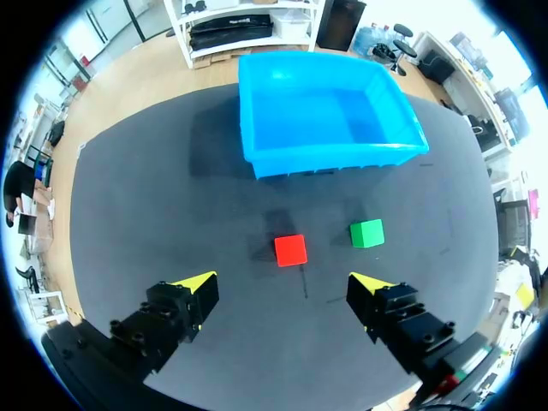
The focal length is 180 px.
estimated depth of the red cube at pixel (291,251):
17.7 centimeters
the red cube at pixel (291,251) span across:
3.1 centimeters
